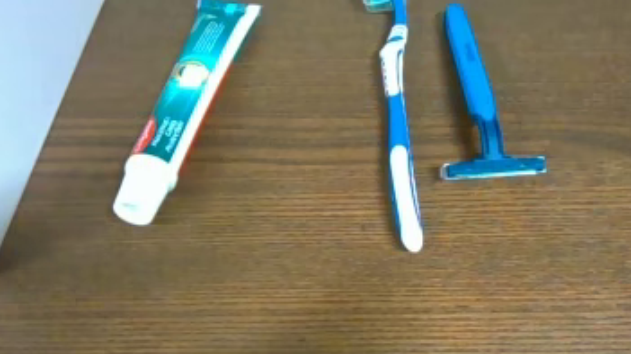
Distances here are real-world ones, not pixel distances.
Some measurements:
Input: How far apart, point to point, are the spot at pixel <169, 33> and the spot at pixel <403, 49>?
Output: 0.132 metres
Input: For this photo, is the spot at pixel <169, 33> or the spot at pixel <247, 265> closer to the camera?
Output: the spot at pixel <247, 265>
Input: Tell me the distance from the viewpoint to the spot at pixel <572, 60>.
Output: 0.291 metres
Input: Determine the distance from the spot at pixel <247, 265> to the spot at pixel <15, 180>.
Output: 0.112 metres
Input: How far apart are the spot at pixel <38, 239> and the spot at pixel <572, 60> in real space, point to point?
Output: 0.266 metres
Input: Depth of the spot at pixel <15, 180> from the viewer?
Output: 0.263 metres
Input: Is the camera more than 0.2 metres away from the spot at pixel <403, 49>? Yes or no?
Output: yes
